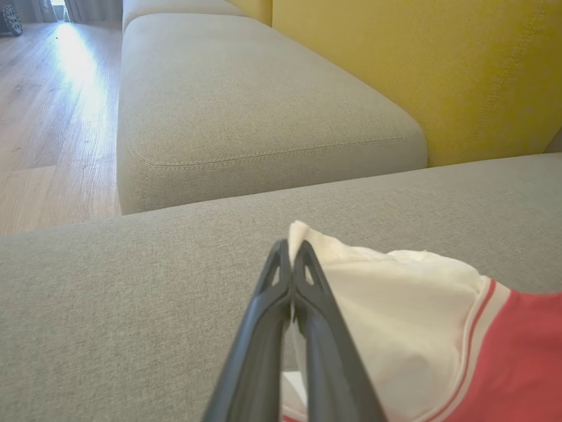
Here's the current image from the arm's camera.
what is distance between the spot at (450, 200) and the yellow backrest near (442, 58)
Measure in cm. Number only.
Answer:
39
Does the yellow backrest near (442, 58) lie farther from the camera than the spot at (105, 102)?
Answer:
No.
Please determine how far apart the spot at (105, 102) and the spot at (48, 253) are. Measure in cm. Number only.
Answer:
137
Estimate depth: the spot at (450, 200). Measure in cm. Number only.
Answer:
30
Please tell me the depth of the spot at (112, 21) as seen from the camera. Measure in cm. Number only.
Answer:
269
What's the distance between the spot at (112, 21) and the spot at (71, 271)? Measure in cm. Number only.
Answer:
336
Please compare the spot at (48, 253) and the spot at (203, 37) and say which is nearer to the camera.
Answer:
spot at (48, 253)
